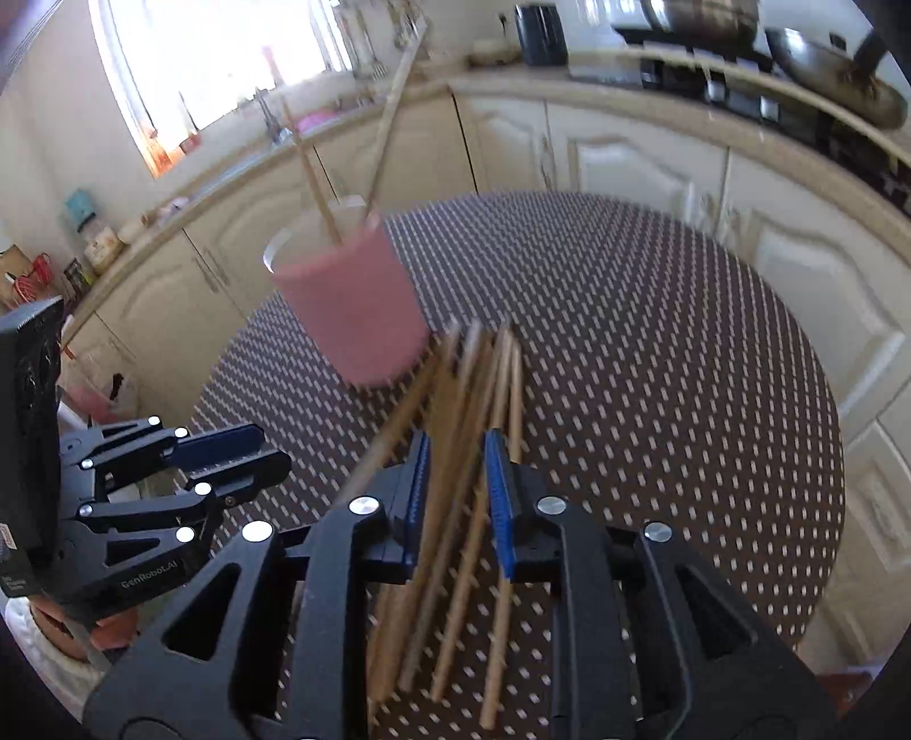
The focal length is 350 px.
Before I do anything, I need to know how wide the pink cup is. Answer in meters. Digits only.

0.079

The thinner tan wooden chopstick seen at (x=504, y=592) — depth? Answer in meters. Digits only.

0.147

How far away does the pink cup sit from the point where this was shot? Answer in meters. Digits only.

0.200

